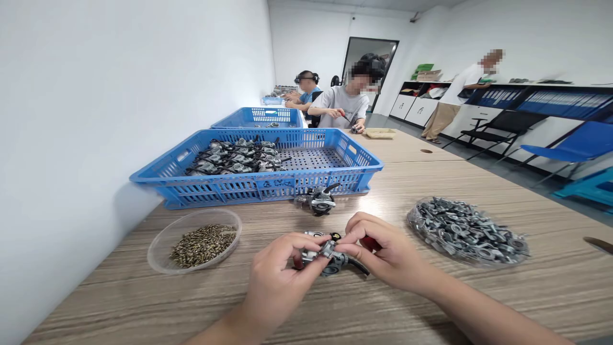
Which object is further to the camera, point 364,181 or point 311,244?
point 364,181

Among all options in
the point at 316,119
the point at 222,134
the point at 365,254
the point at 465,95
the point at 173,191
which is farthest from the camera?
the point at 465,95

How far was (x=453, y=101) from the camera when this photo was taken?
2.340 m

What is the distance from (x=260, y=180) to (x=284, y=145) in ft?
1.344

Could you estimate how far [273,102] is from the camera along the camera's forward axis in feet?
6.373

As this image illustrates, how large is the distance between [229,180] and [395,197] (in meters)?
0.494

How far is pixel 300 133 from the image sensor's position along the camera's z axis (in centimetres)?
72.7

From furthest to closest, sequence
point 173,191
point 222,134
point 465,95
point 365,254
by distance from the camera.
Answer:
point 465,95 > point 222,134 > point 173,191 > point 365,254

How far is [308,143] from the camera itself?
2.532 feet

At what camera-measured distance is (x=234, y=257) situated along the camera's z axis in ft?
0.988

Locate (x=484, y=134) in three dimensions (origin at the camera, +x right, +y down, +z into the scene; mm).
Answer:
(2967, -829, 2565)

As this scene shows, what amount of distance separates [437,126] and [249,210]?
3.698 metres

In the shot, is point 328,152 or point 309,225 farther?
point 328,152

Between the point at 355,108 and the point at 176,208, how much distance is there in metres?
1.492

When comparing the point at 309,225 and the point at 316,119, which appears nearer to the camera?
the point at 309,225

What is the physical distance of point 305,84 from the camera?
1583mm

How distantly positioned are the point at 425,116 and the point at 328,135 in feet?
14.539

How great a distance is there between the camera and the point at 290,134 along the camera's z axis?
0.711m

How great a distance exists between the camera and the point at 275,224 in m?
0.373

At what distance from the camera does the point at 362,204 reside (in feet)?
1.487

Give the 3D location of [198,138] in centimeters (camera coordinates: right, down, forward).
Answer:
(-43.0, -16.9, 58.3)

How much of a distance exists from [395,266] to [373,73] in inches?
50.54

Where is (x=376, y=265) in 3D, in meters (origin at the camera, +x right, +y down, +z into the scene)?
(0.083, 0.155, 0.189)
